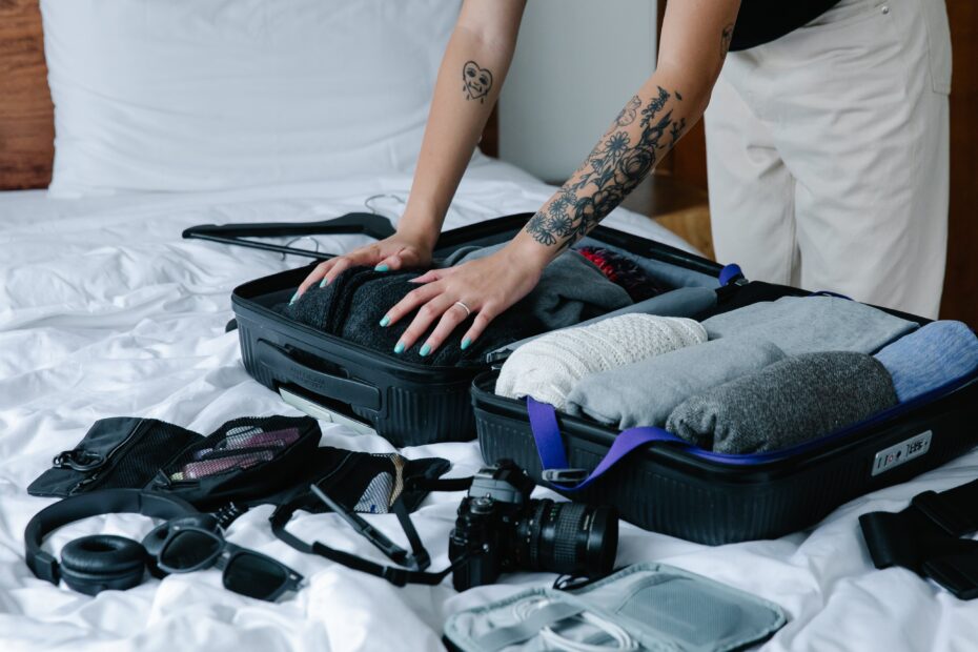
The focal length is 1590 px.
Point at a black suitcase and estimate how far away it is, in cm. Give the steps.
Pixel: (369, 369)
Opposite edges: (243, 352), (714, 285)
Span in the image = sqrt((714 - 243)^2 + (352 - 285)^2) = 476 px
Physical span: about 57.8 cm
Distance = focal length * physical span / span in the image = 1590 * 57.8 / 476 = 193.1 cm
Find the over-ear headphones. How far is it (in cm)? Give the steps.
Pixel: (100, 550)
Opposite edges: (26, 561), (209, 516)
Span in the image = sqrt((209 - 26)^2 + (561 - 516)^2) = 188 px
Physical span: about 18.7 cm
Distance = focal length * physical span / span in the image = 1590 * 18.7 / 188 = 158.2 cm
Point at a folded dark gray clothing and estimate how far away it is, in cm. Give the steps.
Pixel: (786, 403)
Opposite edges: (670, 430), (891, 380)
Span in the image = sqrt((891 - 670)^2 + (430 - 380)^2) = 227 px
Physical span: about 22.9 cm
Distance = focal length * physical span / span in the image = 1590 * 22.9 / 227 = 160.4 cm
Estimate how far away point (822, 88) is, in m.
2.377
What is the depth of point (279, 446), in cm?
173.7
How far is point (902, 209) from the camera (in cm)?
240.3
